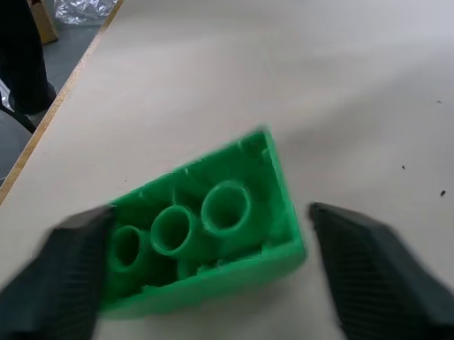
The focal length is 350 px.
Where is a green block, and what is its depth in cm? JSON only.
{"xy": [210, 230], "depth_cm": 8.5}
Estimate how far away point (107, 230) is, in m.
0.094
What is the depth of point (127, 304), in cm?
8.8
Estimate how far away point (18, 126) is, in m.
0.322
